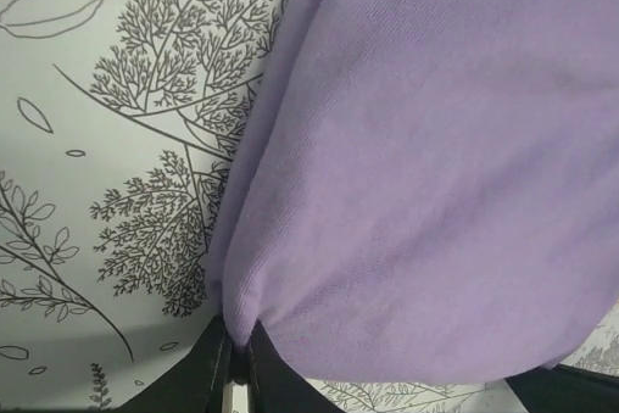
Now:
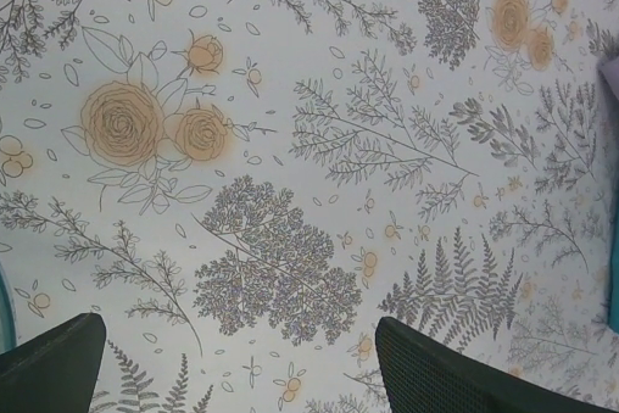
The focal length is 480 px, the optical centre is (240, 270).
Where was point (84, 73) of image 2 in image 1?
out of view
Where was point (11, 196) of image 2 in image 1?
out of view
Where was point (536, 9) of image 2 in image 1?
out of view
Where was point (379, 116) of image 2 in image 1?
out of view
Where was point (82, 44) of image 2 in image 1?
out of view
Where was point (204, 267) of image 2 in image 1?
[112, 196]
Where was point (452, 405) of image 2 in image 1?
on the gripper
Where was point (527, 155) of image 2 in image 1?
out of view
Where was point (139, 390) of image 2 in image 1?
out of view
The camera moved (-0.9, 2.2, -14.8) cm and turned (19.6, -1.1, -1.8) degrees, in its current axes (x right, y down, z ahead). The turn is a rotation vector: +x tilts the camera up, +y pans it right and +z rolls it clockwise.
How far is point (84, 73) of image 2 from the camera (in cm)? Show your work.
Match in image 1: out of view, so can't triangulate
Depth by eye ≈ 21.6 cm
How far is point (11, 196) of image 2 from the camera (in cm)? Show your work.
Match in image 1: out of view, so can't triangulate
Depth by eye ≈ 21.2 cm
